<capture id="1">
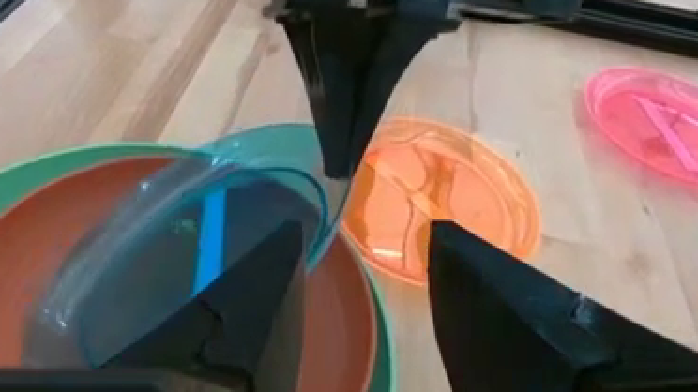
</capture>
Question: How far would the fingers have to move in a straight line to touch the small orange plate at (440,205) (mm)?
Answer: ~333 millimeters

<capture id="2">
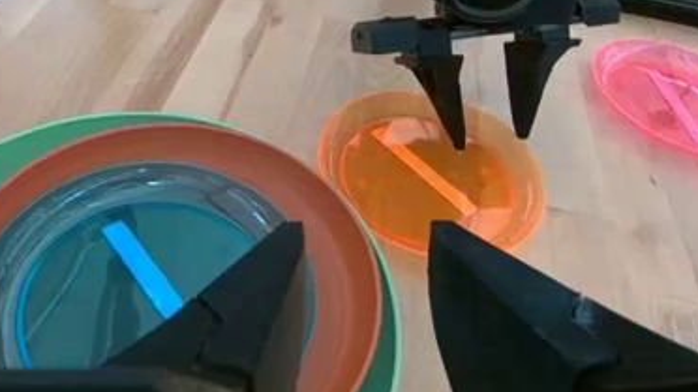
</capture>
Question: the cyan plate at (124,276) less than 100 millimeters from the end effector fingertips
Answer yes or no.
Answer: No

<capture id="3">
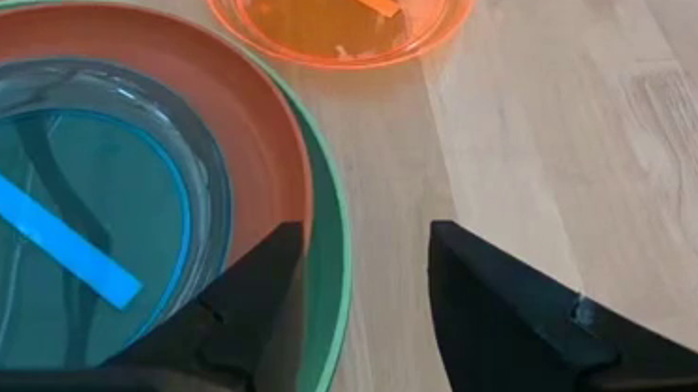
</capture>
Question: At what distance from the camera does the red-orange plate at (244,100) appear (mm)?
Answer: ~249 millimeters

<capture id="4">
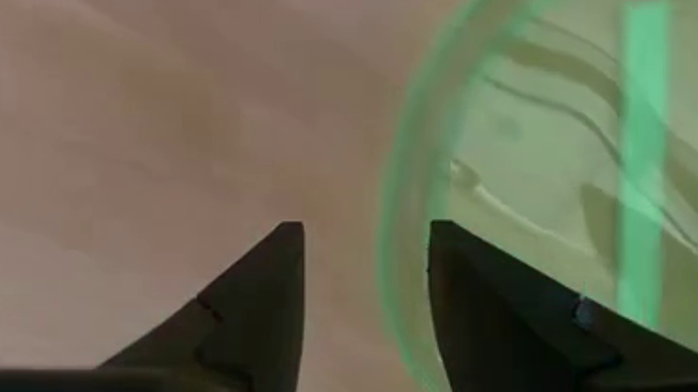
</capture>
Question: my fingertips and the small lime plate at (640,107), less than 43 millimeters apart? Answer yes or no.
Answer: No

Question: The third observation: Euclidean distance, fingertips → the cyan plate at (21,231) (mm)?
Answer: ~171 millimeters

